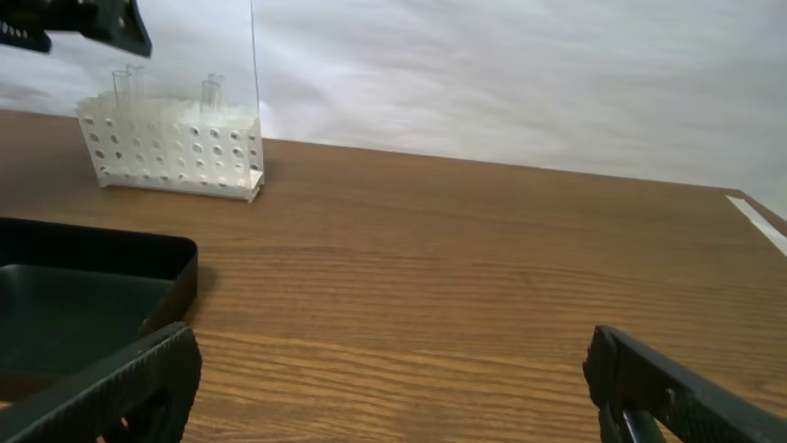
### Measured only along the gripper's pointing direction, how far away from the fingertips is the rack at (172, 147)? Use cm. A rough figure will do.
Around 36 centimetres.

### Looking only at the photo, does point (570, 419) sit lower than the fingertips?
Yes.

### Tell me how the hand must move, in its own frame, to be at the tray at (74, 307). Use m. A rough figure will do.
0.25 metres left, 0.13 metres down and 0.17 metres forward.

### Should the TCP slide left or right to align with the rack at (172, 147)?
Left.

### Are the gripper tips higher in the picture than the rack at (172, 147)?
No.

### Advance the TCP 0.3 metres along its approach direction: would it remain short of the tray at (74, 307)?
No.

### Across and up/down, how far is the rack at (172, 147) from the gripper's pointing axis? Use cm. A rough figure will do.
25 centimetres left and 6 centimetres down.

